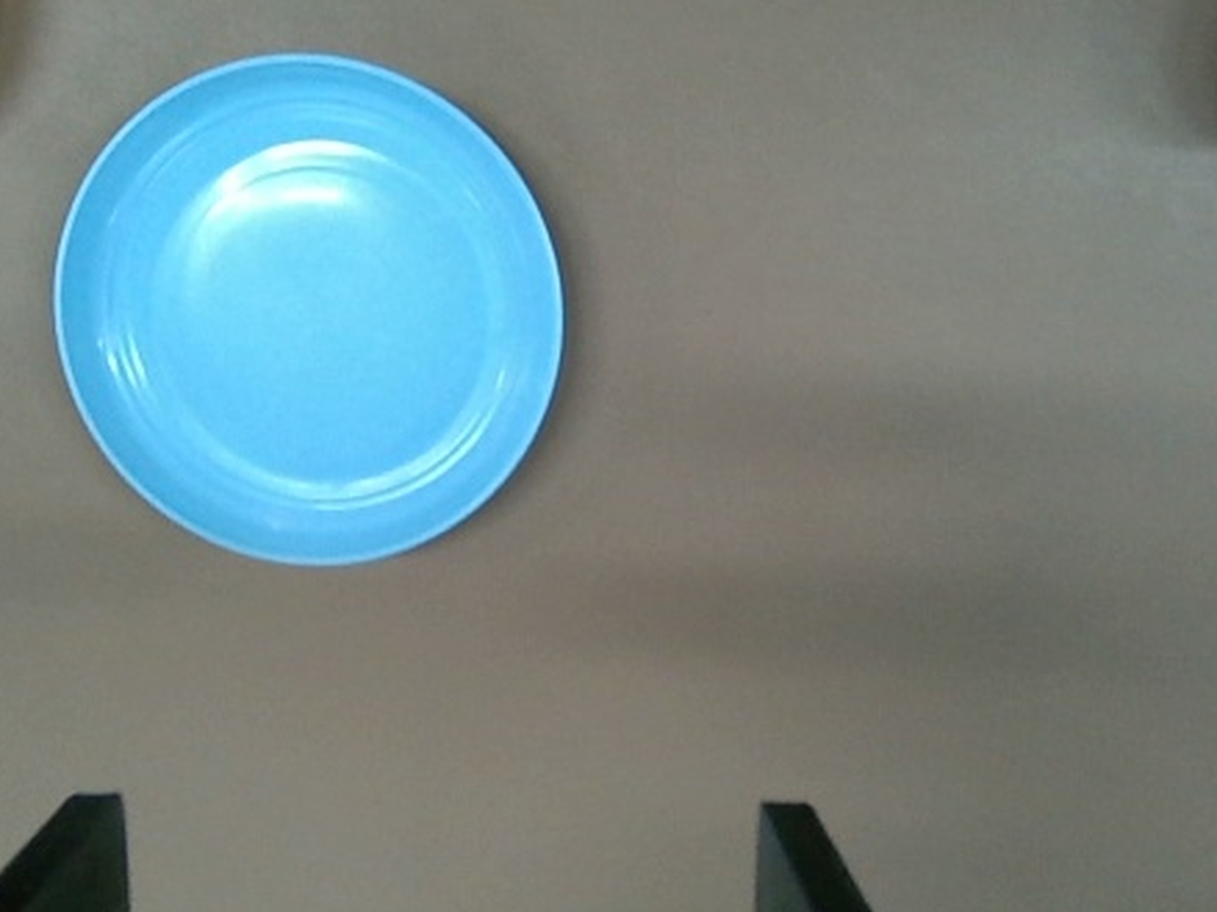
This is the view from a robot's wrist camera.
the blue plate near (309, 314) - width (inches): 7.8
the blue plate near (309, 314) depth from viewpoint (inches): 17.1
